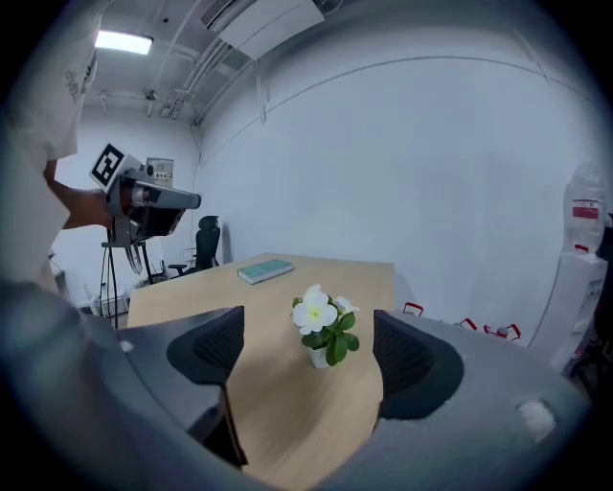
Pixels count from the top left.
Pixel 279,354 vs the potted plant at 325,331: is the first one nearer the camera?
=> Nope
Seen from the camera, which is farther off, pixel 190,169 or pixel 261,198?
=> Pixel 190,169
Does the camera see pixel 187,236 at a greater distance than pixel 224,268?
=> Yep
